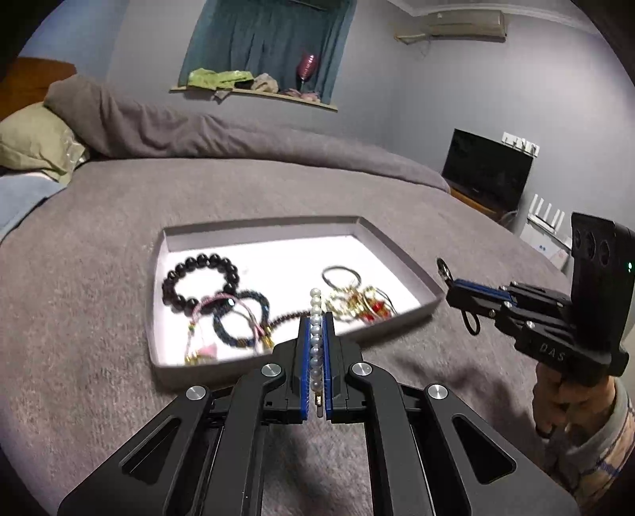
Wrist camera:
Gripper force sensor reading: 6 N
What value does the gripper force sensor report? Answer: The gripper force sensor reports 6 N.
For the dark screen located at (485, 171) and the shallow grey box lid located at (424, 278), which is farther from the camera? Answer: dark screen
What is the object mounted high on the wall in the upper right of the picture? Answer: An air conditioner.
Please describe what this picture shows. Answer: A gripper holds a strand of pearl-like beads in front of a shallow tray of bracelets on a grey-covered bed, while a hand holds a second gripper device at the right.
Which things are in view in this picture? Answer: In view are two grippers, a hand, a tray of bracelets, a bed with a grey cover, a pillow, a curtain, a television and an air conditioner.
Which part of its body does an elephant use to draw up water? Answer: Its trunk.
